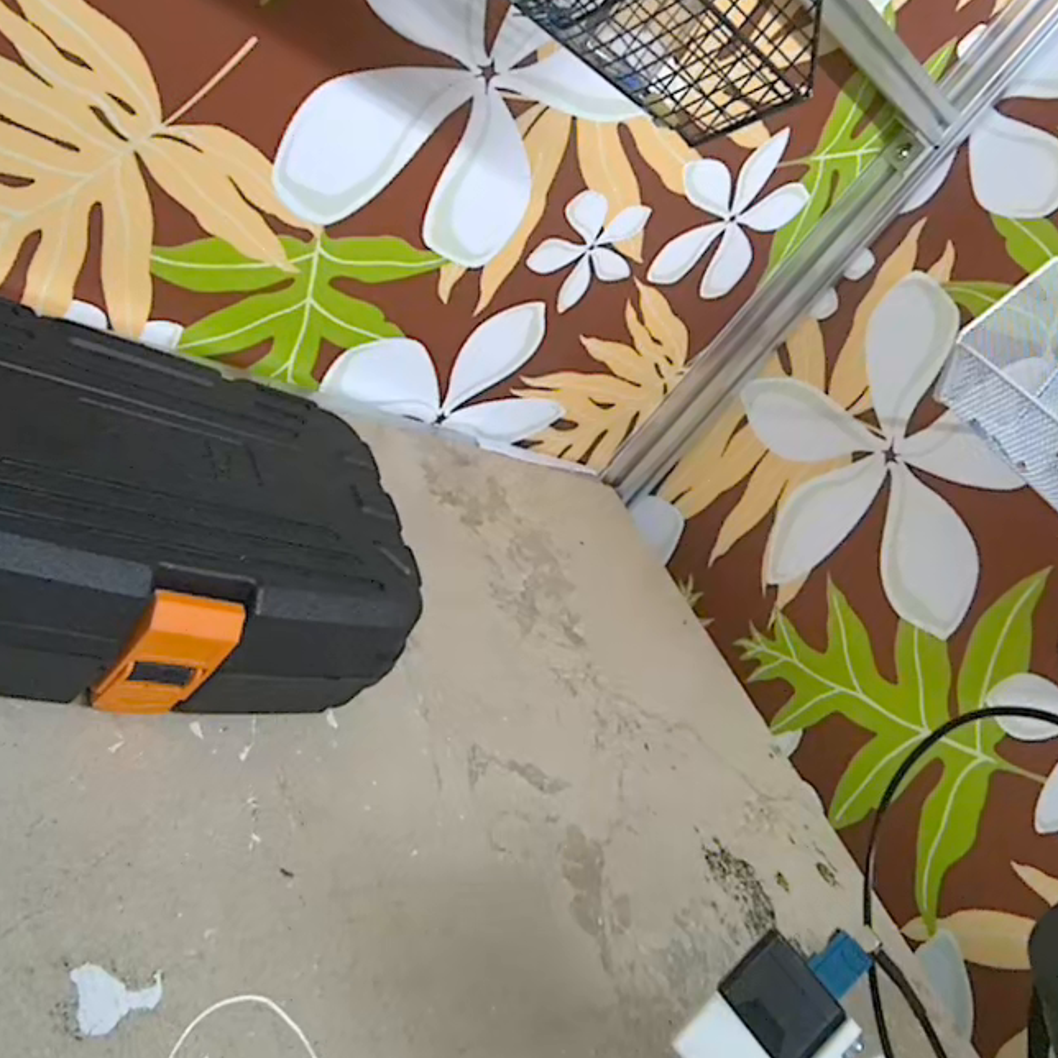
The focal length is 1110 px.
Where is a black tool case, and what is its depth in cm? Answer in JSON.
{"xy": [4, 473], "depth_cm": 35.8}
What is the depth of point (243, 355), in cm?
67.8
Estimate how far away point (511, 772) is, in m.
0.54
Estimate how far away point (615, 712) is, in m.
0.65
